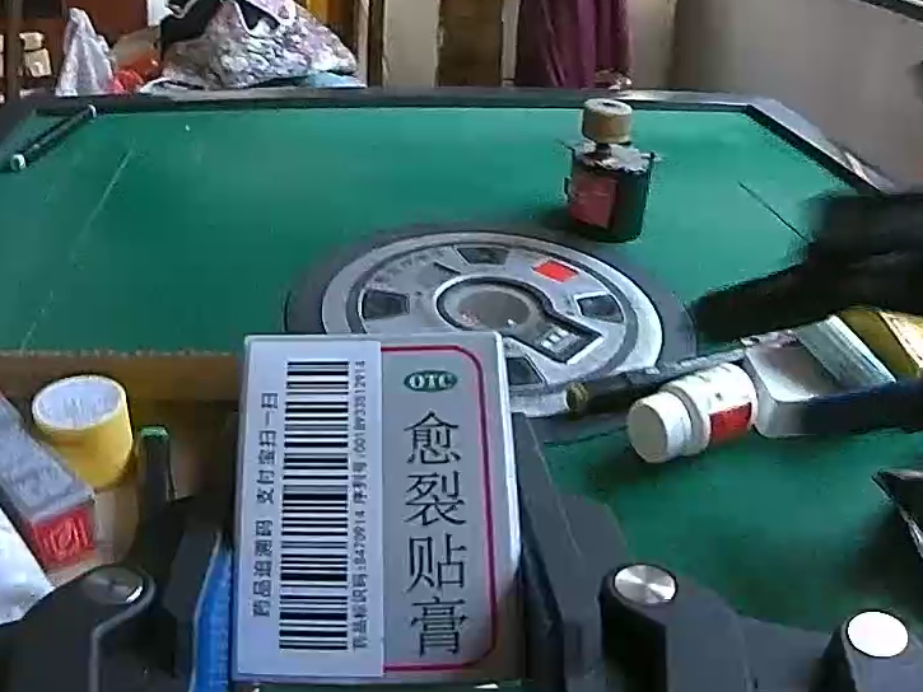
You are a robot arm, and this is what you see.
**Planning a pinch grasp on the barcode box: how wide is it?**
Looks like 3.5 centimetres.

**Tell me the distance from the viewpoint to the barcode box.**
It's roughly 9.6 centimetres from the lens.

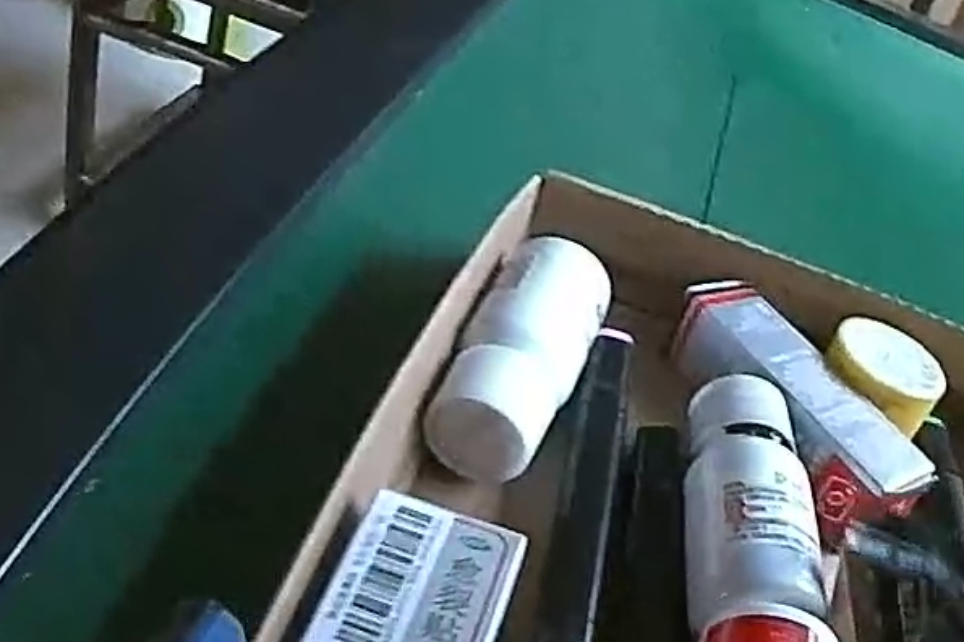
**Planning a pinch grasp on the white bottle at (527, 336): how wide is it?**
Looks like 3.3 centimetres.

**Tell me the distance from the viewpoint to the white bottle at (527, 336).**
It's roughly 26.1 centimetres from the lens.

